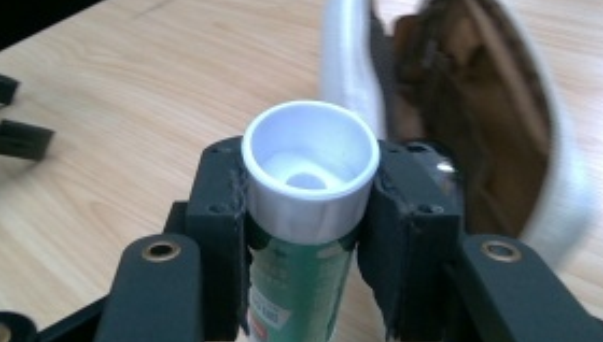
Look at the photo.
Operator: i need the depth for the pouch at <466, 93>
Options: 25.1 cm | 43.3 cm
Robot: 25.1 cm
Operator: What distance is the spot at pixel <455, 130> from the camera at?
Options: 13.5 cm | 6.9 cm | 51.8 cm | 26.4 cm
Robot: 26.4 cm
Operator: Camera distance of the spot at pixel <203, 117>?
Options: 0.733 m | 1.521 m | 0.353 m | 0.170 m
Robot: 0.353 m
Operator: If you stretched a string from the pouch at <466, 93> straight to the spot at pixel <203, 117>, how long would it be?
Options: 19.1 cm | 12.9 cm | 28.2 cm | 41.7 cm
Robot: 19.1 cm
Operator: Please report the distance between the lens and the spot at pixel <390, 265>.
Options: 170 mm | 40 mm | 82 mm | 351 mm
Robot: 82 mm
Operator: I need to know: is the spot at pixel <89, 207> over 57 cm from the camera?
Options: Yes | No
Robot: No
